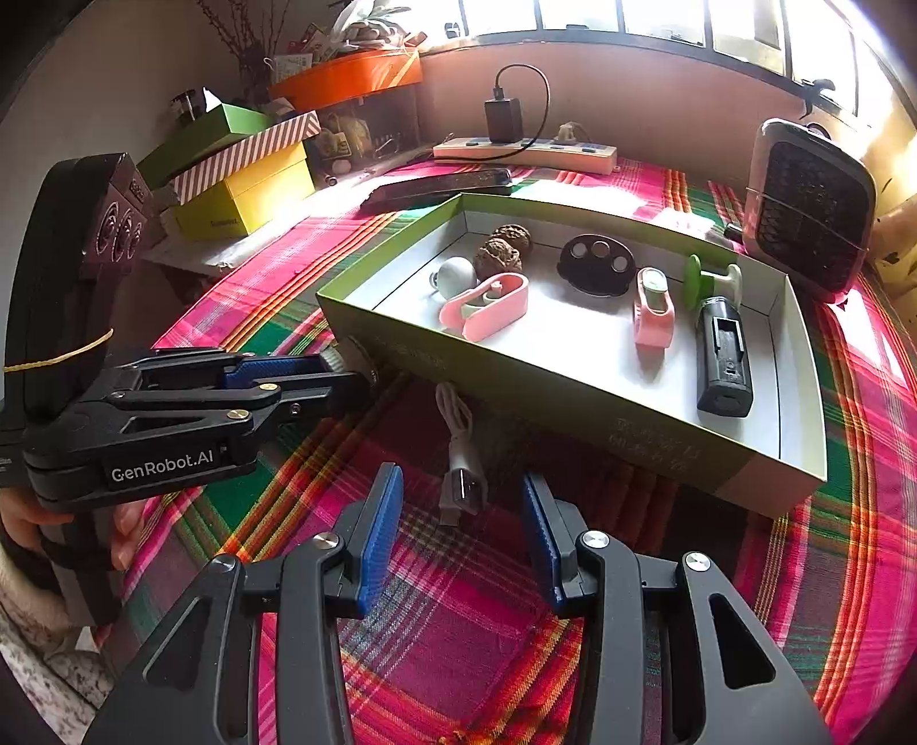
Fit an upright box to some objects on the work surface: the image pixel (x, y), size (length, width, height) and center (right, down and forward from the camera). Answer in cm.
- white USB cable: [464, 487], [5.8, 1.7, 1.7], [0.1, 2.8, 13.3] cm

